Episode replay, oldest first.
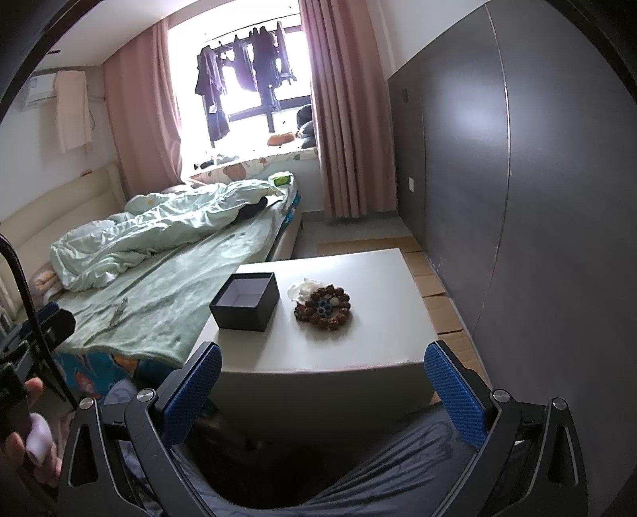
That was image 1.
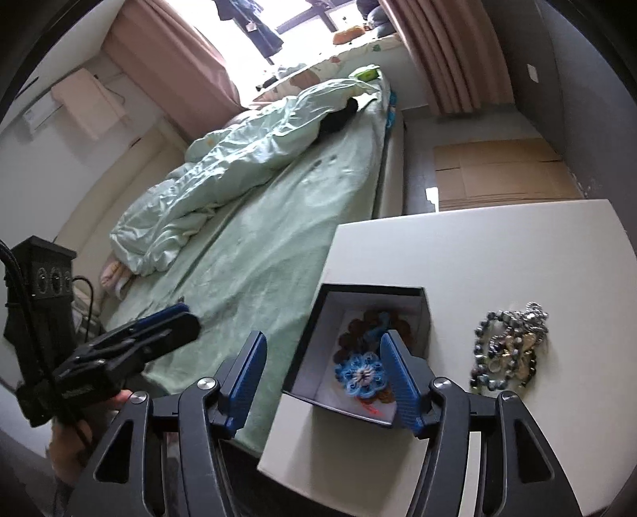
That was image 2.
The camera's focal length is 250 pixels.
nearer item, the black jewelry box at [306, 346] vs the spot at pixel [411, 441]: The spot at pixel [411, 441]
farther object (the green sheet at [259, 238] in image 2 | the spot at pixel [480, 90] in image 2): The spot at pixel [480, 90] in image 2
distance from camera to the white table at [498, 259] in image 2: 8.5 inches
